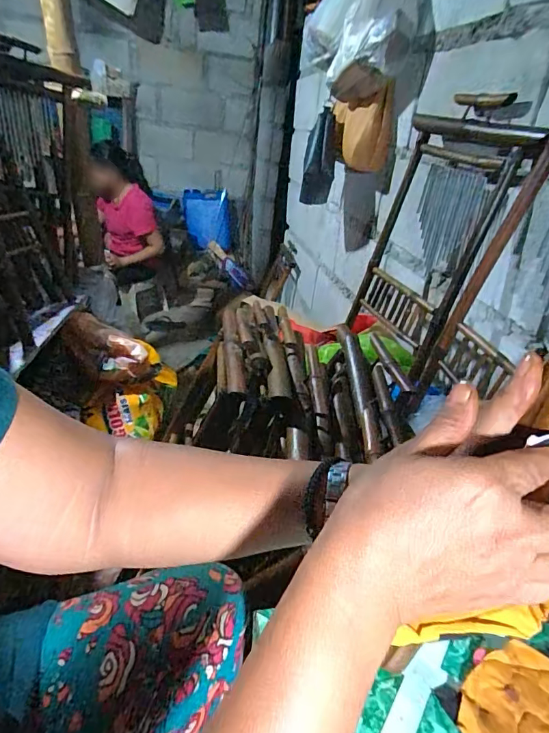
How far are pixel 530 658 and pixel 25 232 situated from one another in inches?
50.93

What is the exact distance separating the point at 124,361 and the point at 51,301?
263mm

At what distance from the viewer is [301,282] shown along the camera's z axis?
1.99m

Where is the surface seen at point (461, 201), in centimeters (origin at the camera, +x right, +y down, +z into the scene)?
(36.0, -31.6, 82.6)

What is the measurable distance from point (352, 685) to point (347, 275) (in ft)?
4.64

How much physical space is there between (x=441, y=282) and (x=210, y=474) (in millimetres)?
790

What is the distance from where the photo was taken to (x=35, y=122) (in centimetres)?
121.6

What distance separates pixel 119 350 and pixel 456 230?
1011mm

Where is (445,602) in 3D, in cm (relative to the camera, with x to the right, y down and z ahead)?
(8.3, 11.4, 20.8)

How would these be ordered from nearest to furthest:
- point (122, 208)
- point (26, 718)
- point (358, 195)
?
point (26, 718), point (358, 195), point (122, 208)

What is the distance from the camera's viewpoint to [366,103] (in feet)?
3.63

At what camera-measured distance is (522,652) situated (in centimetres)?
37.6

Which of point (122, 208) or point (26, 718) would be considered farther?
point (122, 208)

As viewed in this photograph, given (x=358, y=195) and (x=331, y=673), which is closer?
(x=331, y=673)

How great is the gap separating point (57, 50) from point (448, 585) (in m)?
1.75

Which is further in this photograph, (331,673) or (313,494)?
(313,494)

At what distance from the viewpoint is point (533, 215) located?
67.1 centimetres

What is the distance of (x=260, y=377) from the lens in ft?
2.47

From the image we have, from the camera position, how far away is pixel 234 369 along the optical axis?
0.77 meters

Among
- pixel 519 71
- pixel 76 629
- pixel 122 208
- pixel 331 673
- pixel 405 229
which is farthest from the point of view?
pixel 122 208

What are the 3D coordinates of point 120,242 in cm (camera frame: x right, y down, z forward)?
(-82.1, -66.6, 239.4)

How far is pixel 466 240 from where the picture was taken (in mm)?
823

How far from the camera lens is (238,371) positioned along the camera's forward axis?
765mm
